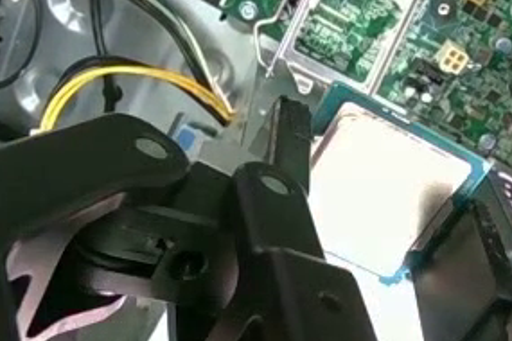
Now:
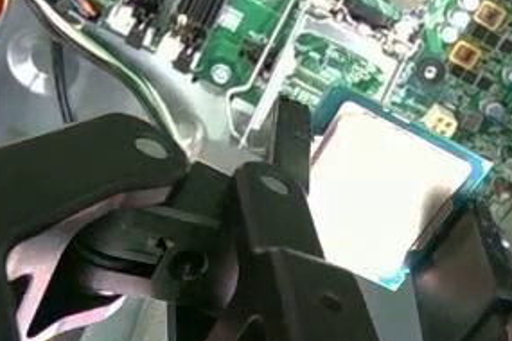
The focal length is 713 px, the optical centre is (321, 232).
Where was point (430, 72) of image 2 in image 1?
[443, 9]
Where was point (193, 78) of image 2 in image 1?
[221, 14]
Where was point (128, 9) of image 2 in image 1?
out of view
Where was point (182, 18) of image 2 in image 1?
out of view
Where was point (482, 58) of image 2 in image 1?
out of view
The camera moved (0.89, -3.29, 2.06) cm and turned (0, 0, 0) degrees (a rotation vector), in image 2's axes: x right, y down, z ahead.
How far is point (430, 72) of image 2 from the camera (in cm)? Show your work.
In image 1: (443, 9)
Lens distortion: small
With the camera's turn undone = (443, 9) rotated by (0, 0, 0) degrees = (443, 9)
Parallax in y = 9 - 72 = -63 px
Pixels from centre = 9 - 232 = -223 px
Depth = (focal length · move down - pixels from centre · move ahead) / parallax = (713 · (-3.29) - (-223) · 2.06) / (-63) = (-2345.77 - (-459.38)) / (-63) = -1886.39 / (-63) = 29.9 cm
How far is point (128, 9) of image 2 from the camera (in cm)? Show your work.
In image 1: out of view, so can't triangulate
Depth ≈ 26.7 cm
